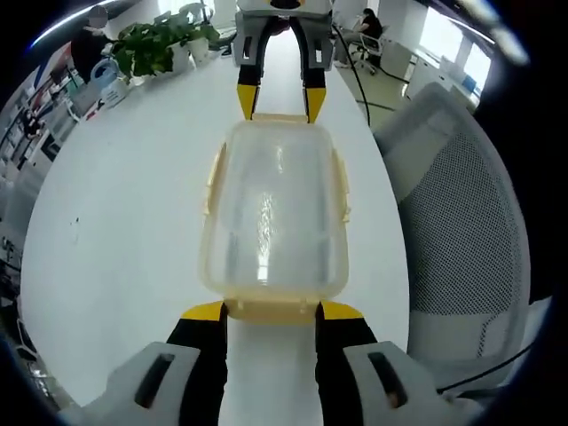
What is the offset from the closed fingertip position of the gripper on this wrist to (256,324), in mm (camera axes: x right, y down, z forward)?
(-24, 67, 54)

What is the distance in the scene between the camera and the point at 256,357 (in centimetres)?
16.2

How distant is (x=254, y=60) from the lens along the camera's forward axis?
0.14 meters

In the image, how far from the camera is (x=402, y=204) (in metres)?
0.27

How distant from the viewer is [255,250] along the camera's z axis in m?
0.17

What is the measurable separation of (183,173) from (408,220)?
37.0 cm

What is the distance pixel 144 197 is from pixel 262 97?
1.025 feet

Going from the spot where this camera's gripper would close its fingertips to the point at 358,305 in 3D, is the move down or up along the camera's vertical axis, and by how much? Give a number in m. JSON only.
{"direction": "down", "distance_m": 0.054}

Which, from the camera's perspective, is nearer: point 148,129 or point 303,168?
point 303,168

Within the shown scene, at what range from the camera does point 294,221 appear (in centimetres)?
18.8

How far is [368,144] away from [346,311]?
30.1cm

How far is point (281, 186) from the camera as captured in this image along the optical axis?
0.672 ft

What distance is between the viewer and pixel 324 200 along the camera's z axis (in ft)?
0.66

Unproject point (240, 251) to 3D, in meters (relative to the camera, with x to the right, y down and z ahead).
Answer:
(-0.038, 0.034, 0.174)

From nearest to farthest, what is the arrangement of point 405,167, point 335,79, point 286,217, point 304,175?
point 286,217, point 304,175, point 405,167, point 335,79

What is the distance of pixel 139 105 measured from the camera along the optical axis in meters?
0.39

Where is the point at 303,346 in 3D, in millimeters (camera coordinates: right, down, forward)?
(25, 143, 168)

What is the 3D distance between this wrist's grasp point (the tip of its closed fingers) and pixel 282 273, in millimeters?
40

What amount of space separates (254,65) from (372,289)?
0.923 feet

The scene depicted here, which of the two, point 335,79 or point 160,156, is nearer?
point 160,156

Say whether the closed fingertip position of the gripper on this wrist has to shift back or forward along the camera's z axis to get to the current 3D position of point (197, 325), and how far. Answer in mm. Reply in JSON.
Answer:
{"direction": "back", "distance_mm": 47}

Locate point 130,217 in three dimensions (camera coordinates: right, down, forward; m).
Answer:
(-0.241, 0.004, 0.231)

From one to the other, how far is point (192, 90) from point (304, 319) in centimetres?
56.3

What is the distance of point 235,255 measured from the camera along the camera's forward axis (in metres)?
0.17

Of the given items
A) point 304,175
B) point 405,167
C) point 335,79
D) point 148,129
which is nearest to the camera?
point 304,175

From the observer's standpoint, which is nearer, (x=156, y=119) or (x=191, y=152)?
(x=191, y=152)

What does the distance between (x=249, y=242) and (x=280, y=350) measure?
0.12m
